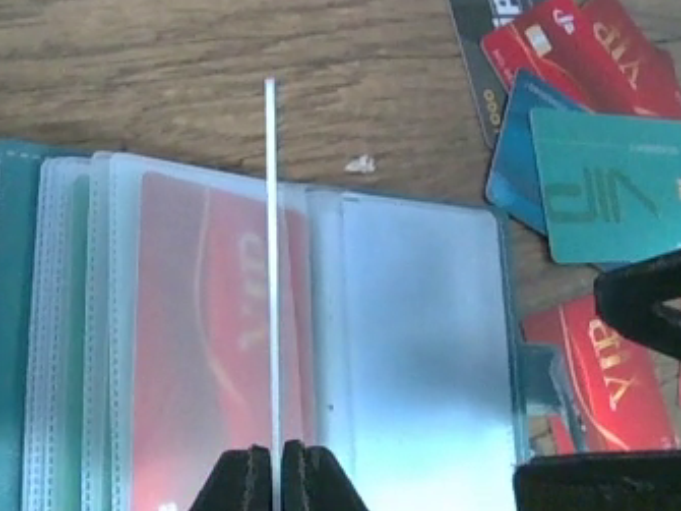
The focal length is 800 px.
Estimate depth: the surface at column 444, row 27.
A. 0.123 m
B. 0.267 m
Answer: B
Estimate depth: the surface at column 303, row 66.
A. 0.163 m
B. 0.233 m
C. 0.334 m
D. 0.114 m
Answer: B
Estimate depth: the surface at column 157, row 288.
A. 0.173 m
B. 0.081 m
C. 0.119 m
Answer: A
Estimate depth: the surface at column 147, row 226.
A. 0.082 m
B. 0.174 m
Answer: B
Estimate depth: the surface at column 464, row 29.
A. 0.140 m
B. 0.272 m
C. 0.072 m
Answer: B
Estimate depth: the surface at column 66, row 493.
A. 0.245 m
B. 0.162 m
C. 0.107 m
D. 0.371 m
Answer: B
